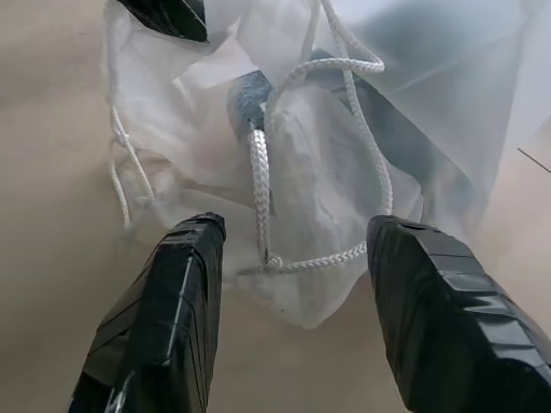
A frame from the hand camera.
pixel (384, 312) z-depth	0.089 metres
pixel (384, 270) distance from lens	0.089 metres
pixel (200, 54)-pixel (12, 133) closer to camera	Pixel (200, 54)
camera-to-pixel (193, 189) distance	0.207 metres
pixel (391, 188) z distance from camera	0.151 metres
